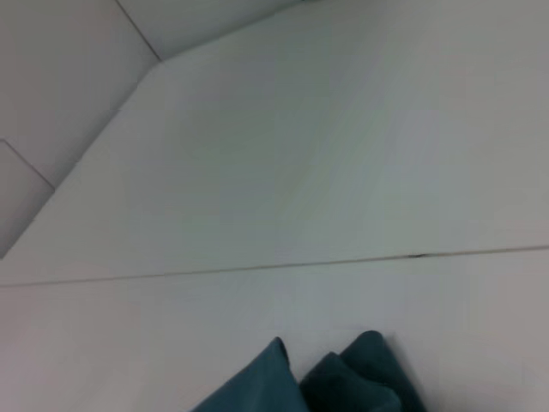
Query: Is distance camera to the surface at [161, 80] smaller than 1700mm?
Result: yes
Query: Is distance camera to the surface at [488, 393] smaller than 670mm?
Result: yes
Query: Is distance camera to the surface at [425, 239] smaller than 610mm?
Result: yes
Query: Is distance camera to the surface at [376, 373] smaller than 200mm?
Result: no
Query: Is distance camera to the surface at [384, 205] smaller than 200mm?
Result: no
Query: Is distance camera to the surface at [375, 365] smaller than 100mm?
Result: no
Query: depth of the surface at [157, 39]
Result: 1142mm or so.
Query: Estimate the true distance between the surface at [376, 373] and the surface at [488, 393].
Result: ~68mm
